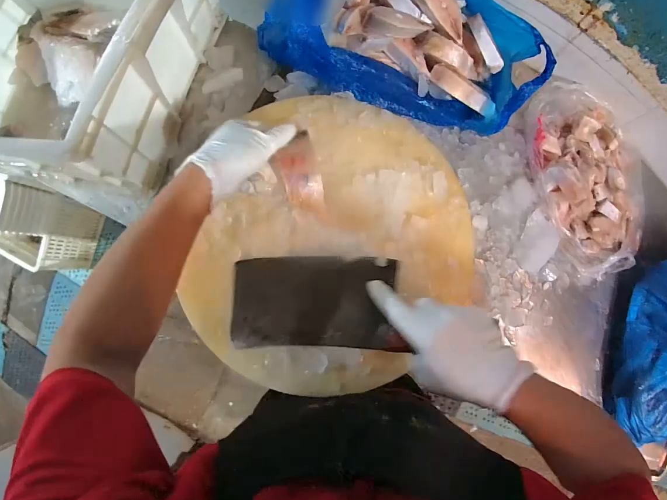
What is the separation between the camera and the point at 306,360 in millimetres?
436

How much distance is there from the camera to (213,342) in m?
0.43

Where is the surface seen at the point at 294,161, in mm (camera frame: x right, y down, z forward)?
(-43, -102, 403)

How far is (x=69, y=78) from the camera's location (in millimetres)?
445

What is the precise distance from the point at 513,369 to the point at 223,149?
0.34 meters

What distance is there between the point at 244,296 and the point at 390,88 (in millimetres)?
344

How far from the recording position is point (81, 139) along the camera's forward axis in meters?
0.29

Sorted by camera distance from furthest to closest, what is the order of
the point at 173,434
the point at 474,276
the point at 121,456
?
1. the point at 173,434
2. the point at 474,276
3. the point at 121,456

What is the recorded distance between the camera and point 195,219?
1.034 ft

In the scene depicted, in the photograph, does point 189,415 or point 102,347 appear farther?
point 189,415

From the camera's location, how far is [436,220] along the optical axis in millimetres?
458

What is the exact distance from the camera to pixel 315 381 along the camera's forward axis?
1.423ft

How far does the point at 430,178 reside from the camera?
46.0 centimetres

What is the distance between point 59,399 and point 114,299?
0.09m

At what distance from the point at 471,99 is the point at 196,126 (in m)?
0.42

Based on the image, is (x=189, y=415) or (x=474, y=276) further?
(x=189, y=415)

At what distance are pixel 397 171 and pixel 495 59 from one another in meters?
0.24

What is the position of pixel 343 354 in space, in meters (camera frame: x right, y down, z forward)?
(0.014, 0.130, 0.439)

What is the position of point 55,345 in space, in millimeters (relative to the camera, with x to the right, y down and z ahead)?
(-209, 68, 205)

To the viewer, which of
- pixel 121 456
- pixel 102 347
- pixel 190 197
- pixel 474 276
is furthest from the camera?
pixel 474 276

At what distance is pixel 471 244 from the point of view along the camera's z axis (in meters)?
0.47

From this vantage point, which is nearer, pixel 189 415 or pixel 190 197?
pixel 190 197

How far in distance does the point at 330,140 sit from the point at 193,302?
276 mm
